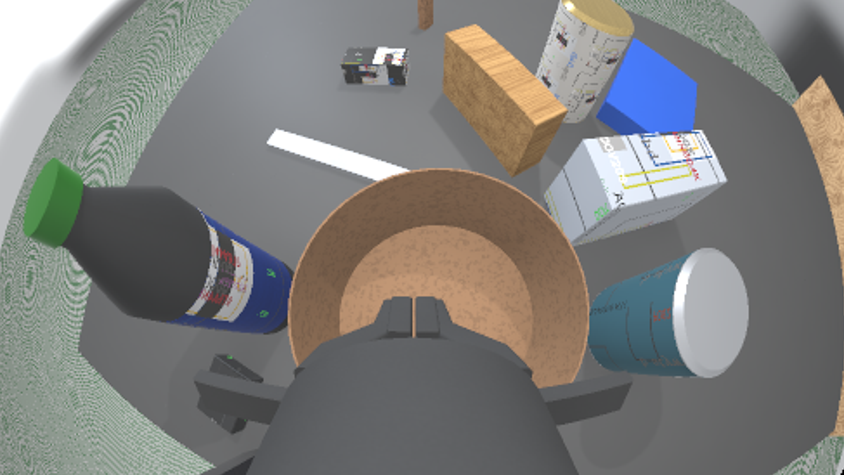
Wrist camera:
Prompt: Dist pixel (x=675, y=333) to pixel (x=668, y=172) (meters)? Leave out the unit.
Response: 0.114

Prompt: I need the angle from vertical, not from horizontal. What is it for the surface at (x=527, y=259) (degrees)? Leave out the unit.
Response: 8

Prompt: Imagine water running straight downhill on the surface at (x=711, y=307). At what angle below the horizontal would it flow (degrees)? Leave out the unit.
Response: 0

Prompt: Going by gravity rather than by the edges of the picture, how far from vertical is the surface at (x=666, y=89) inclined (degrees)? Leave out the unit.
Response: 90

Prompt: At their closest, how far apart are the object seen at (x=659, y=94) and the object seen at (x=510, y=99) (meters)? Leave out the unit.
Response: 0.099

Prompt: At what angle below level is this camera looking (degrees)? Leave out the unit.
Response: 72

